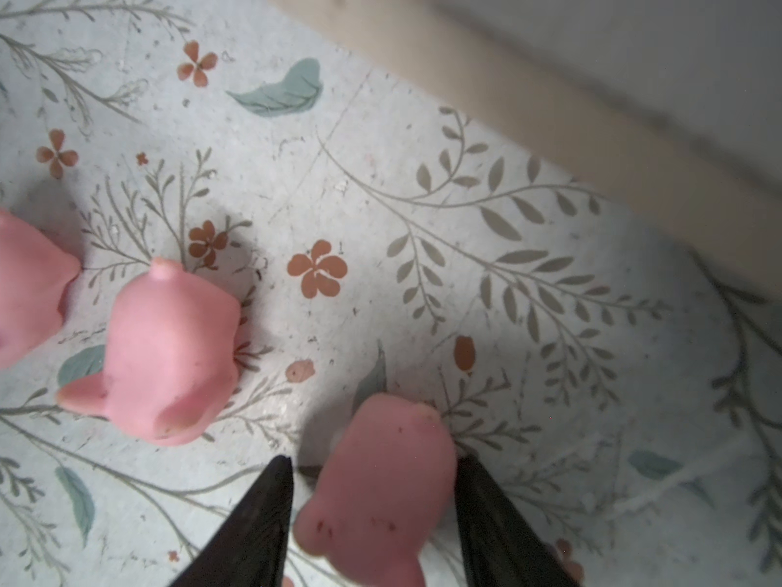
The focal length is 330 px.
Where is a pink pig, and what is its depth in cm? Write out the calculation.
Location: (367, 520)
Opposite edges: (321, 472), (443, 509)
Size in pixels = √((443 - 321)² + (509 - 472)²) = 127 px
Physical size ≈ 3.0 cm
Distance from the camera = focal length · physical size / size in pixels = 330 · 3.0 / 127 = 7.8 cm
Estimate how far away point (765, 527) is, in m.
0.087
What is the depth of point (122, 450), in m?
0.110
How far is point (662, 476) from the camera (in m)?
0.089
